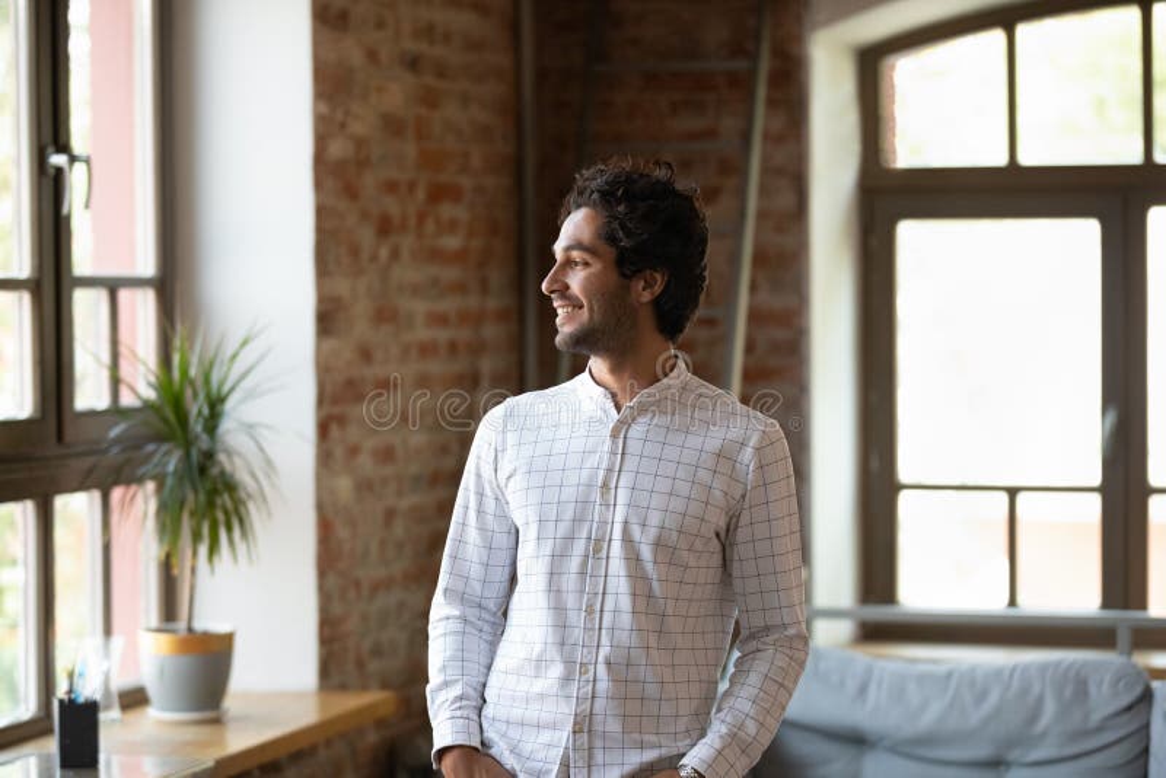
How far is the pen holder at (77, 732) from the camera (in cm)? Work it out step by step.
Opposite edges: (76, 697), (75, 770)
Physical span: about 14.5 cm
Span in pixels = sqrt((76 - 75)^2 + (770 - 697)^2) = 73 px
Focal length: about 1710 px
Distance = focal length * physical span / span in pixels = 1710 * 14.5 / 73 = 339.7 cm
